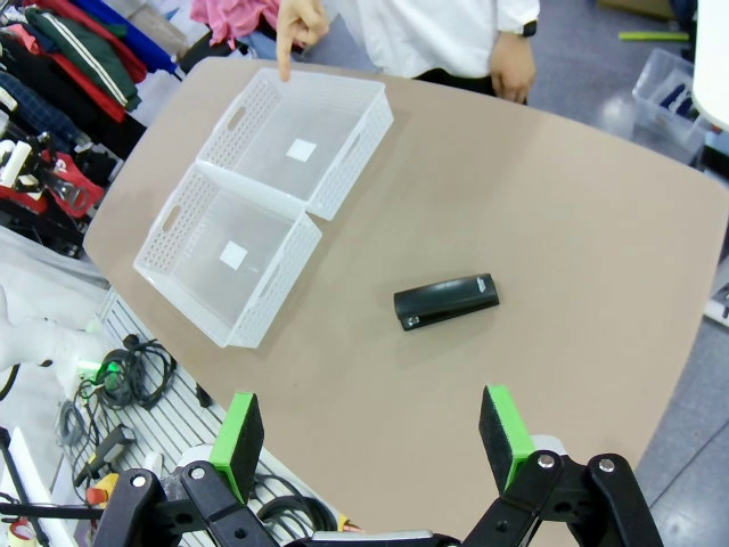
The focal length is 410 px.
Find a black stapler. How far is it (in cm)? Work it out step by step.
Position in the image: (422, 307)
Endpoints: (397, 313), (493, 285)
Span in pixels = sqrt((493 - 397)^2 + (313 - 285)^2) = 100 px
Actual span: about 11.2 cm
Distance = focal length * actual span / span in pixels = 410 * 11.2 / 100 = 45.9 cm
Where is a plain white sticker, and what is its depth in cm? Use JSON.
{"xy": [302, 148], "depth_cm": 66.6}
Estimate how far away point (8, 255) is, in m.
1.459
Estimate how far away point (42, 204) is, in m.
1.505
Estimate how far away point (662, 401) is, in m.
0.354
